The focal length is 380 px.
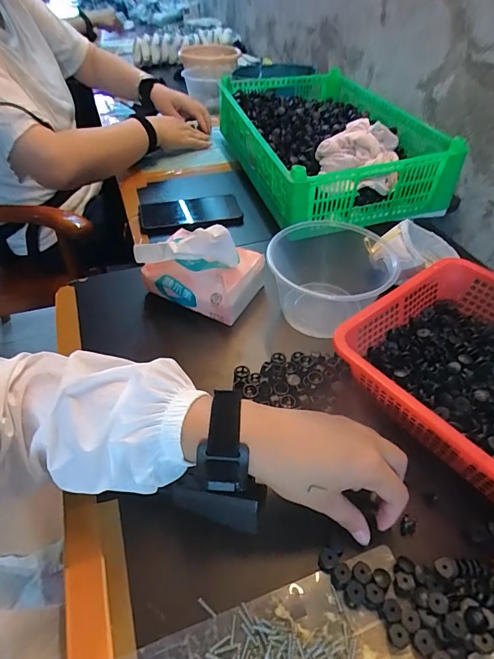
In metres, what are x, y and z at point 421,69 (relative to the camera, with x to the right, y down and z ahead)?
(0.334, -0.498, 0.733)

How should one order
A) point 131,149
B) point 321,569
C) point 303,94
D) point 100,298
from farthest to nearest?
point 303,94
point 131,149
point 100,298
point 321,569

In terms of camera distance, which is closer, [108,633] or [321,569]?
[108,633]

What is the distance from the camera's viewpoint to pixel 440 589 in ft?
0.912

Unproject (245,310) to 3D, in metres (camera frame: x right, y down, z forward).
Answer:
(-0.002, -0.024, 0.491)

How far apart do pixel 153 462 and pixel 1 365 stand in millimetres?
141

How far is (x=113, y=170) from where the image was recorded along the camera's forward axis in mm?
704

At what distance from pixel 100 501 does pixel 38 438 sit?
9.4 centimetres

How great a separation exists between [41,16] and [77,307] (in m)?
0.610

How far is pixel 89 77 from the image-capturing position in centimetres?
90.4

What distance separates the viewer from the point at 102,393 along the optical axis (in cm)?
30.0

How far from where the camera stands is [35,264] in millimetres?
919

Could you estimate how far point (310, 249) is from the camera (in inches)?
23.59

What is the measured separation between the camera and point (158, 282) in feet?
1.573

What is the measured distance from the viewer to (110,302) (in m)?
0.547

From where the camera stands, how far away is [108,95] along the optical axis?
0.946 metres

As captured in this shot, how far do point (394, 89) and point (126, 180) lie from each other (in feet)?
1.931

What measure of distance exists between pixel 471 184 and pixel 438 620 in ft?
2.219

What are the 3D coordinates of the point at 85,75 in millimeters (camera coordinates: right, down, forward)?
(-381, -601, 906)

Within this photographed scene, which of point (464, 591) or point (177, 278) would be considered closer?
point (464, 591)

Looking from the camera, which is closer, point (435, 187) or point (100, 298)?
point (100, 298)

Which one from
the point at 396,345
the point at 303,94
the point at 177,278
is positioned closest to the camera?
the point at 396,345

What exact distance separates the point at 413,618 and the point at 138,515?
22.3cm
